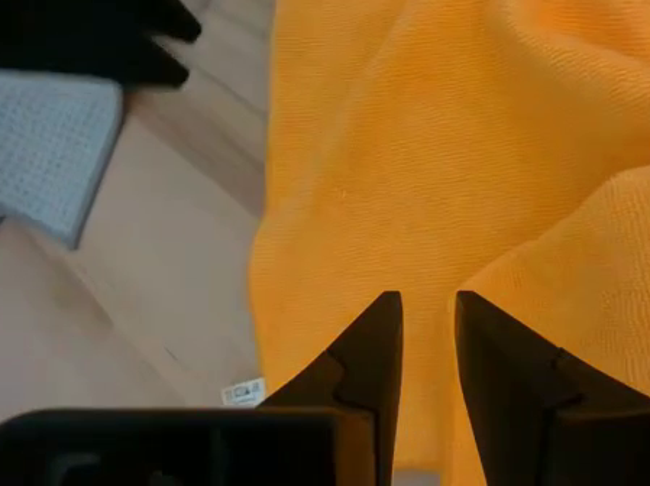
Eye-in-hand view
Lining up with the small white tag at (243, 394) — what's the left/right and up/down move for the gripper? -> Left 9.1 cm, down 11.9 cm
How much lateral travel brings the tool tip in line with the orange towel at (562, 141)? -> Right 6.7 cm
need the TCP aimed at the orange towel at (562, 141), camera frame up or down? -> Up
